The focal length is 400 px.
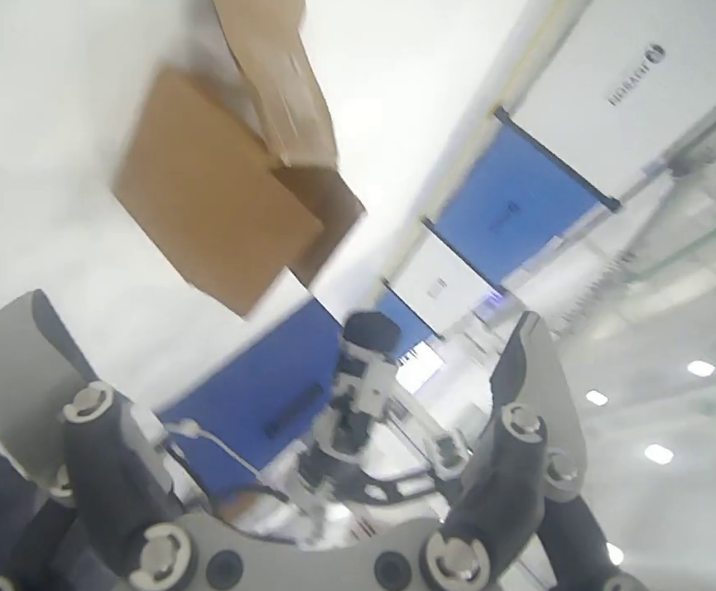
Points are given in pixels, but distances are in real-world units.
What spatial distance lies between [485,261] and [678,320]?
2976 mm

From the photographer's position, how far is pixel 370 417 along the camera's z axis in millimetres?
300

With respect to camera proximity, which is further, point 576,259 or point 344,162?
point 576,259

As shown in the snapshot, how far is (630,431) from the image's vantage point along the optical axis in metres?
5.172

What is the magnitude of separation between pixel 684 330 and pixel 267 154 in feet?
20.678

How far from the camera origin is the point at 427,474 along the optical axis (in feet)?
1.159

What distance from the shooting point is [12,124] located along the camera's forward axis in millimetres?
149

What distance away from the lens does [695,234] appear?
4.915 m

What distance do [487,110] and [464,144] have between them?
341 millimetres

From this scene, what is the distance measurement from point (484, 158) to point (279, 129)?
3825mm

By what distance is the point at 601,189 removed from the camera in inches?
121.12

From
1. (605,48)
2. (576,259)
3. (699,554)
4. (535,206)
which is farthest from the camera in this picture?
(576,259)

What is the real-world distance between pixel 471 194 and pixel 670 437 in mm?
3745

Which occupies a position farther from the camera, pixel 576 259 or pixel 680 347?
pixel 576 259

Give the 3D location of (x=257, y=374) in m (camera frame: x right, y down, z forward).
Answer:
(-0.190, 0.149, 0.732)

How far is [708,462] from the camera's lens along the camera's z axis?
14.310ft

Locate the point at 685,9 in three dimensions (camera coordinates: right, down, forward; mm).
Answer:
(1860, -1612, 2243)

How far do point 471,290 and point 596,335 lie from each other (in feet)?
9.913

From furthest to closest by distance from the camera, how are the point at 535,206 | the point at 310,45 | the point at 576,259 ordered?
the point at 576,259 → the point at 535,206 → the point at 310,45

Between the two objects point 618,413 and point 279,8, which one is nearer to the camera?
point 279,8

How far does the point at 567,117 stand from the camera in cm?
299.5

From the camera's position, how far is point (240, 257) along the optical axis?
204 millimetres

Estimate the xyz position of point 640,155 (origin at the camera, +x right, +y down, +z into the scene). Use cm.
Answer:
(189.8, -94.2, 278.8)
